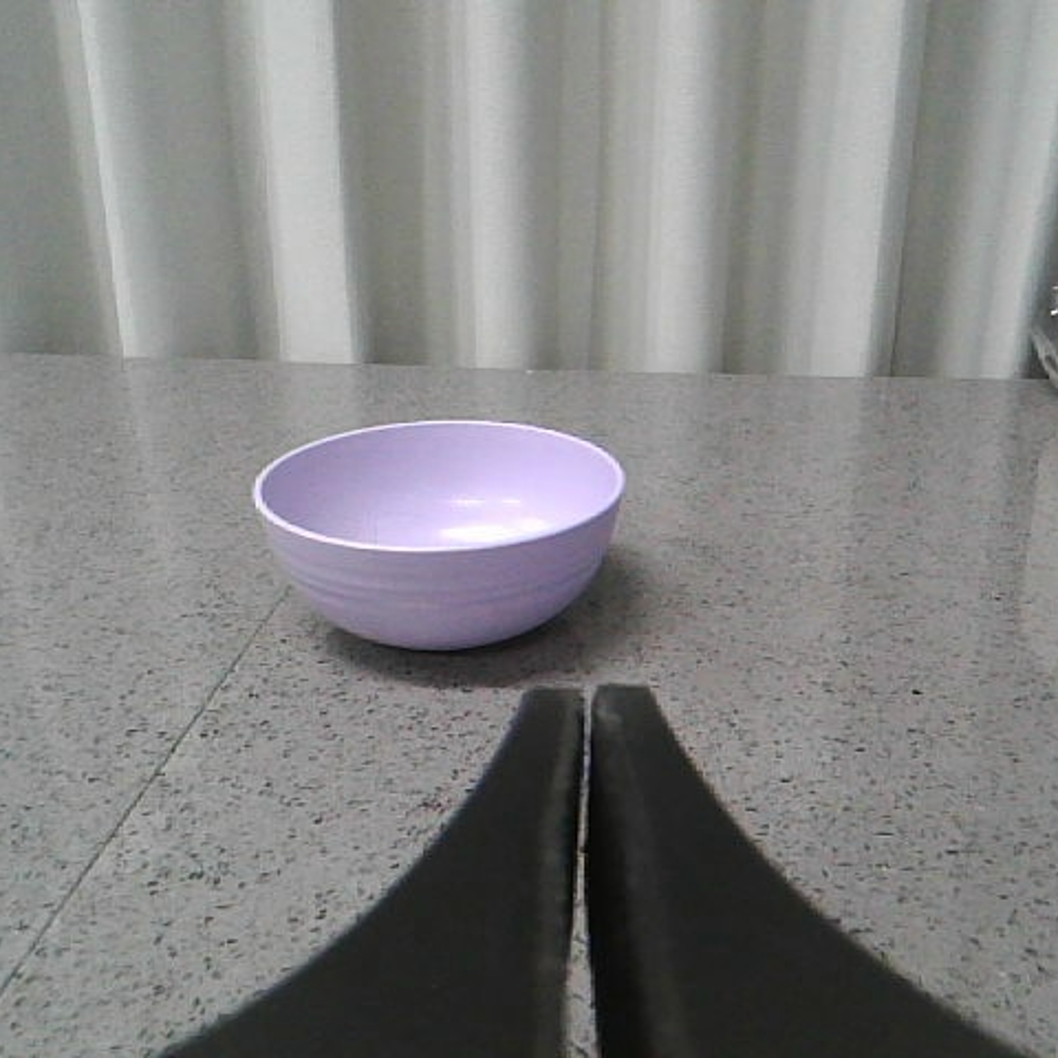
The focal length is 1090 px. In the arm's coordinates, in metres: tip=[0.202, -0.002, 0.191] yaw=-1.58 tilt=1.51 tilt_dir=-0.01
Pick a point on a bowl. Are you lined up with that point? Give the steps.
Bowl: pixel (486, 563)
Where the gripper would land if lowered straight down: below the picture
Offset right in the picture ≈ -0.029 m
Offset up in the picture ≈ 0.206 m
Picture right, in the arm's axes = (cos(yaw), sin(yaw)) = (cos(-1.58), sin(-1.58)) = (-0.009, -1.000)
Picture up, in the arm's axes = (-sin(yaw), cos(yaw)) = (1.000, -0.009)
Move = offset right * picture right + offset up * picture up = -0.029 * (-0.009, -1.000) + 0.206 * (1.000, -0.009) = (0.206, 0.027) m
New position = tip + move = (0.202, -0.002) + (0.206, 0.027) = (0.408, 0.025) m
Length of the move = sqrt(0.206^2 + 0.027^2) = 0.208 m
Lined up (within 0.02 m)? 0.208 >= 0.02, so no
